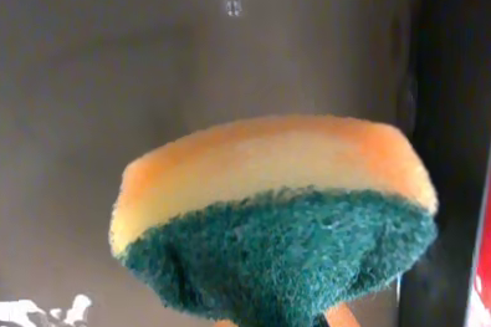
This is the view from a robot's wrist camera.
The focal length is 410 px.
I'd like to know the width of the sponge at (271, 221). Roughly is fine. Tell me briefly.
50 mm
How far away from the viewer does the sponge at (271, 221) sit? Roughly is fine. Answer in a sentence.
I'd estimate 65 mm.
